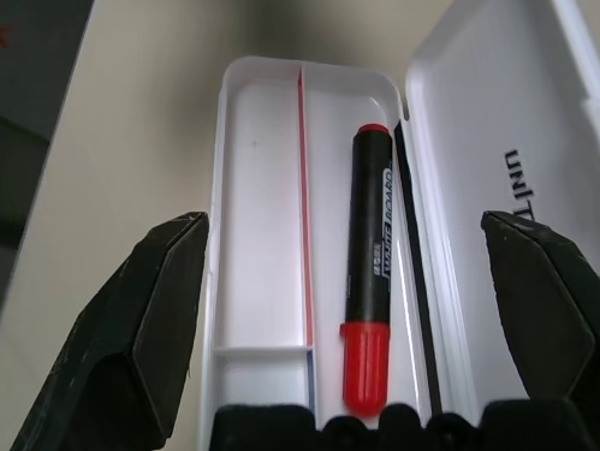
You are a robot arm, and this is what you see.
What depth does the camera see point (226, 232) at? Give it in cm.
19.5 centimeters.
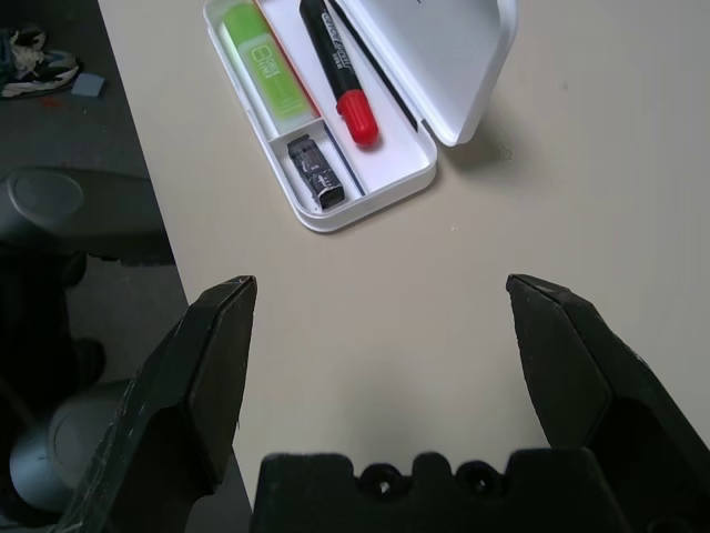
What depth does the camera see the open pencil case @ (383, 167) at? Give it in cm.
25.1 centimeters.
